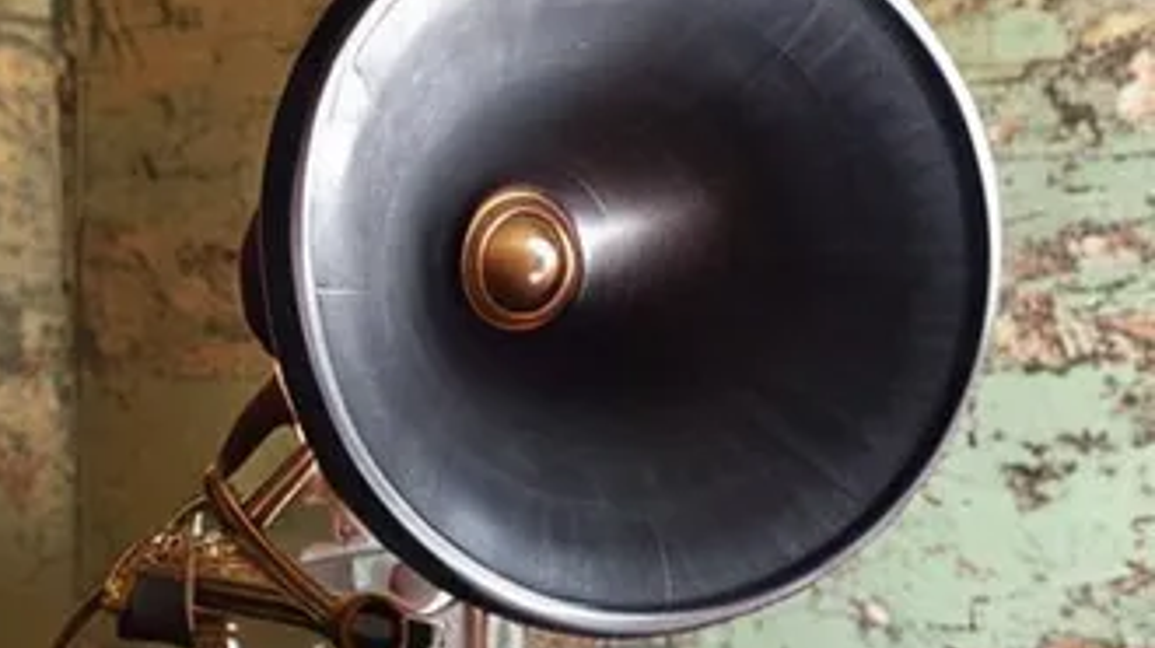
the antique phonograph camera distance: 1.4m.
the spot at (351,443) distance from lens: 1.2m.
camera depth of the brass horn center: 1.4m.
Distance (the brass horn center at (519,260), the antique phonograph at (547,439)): 0.1m.
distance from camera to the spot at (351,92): 1.2m.
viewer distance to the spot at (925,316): 1.4m.
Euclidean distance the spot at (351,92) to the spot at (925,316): 0.3m.
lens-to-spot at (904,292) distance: 1.4m.
